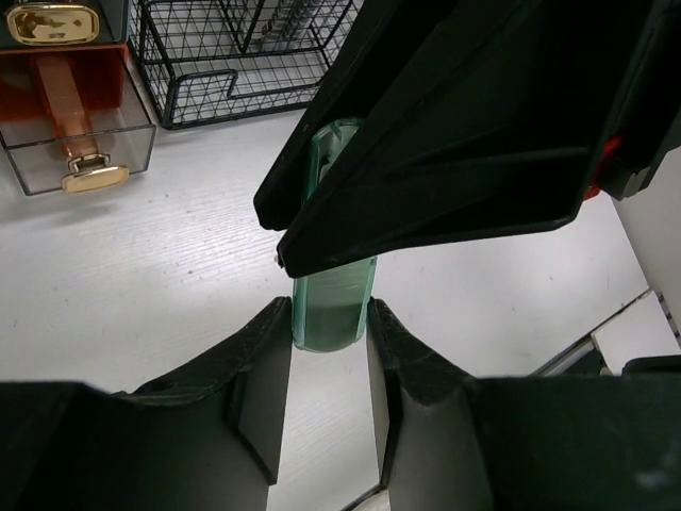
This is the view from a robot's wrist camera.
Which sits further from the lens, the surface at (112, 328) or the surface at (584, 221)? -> The surface at (584, 221)
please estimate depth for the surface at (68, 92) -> Roughly 11.2 inches
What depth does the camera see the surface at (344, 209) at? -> Roughly 3.9 inches
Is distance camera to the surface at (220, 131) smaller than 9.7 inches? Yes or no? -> No
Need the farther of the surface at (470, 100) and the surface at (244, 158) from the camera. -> The surface at (244, 158)
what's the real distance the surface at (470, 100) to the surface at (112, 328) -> Roughly 10.9 inches
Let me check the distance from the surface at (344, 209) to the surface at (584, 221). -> Roughly 23.9 inches
